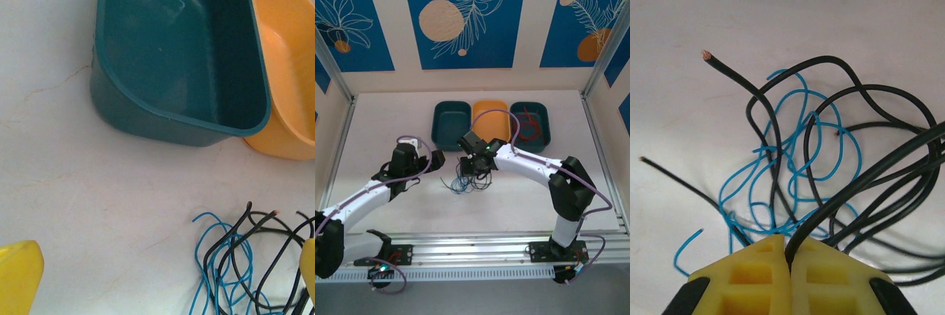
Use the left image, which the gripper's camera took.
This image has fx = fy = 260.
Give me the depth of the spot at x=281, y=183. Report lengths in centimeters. 30.7 cm
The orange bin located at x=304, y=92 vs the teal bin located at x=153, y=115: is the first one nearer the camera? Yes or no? No
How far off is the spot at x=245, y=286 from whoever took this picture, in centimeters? 23.1 cm
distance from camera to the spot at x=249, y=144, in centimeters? 29.6 cm
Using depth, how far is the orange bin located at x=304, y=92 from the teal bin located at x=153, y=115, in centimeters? 30.7 cm
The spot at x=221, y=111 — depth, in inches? 11.0 in
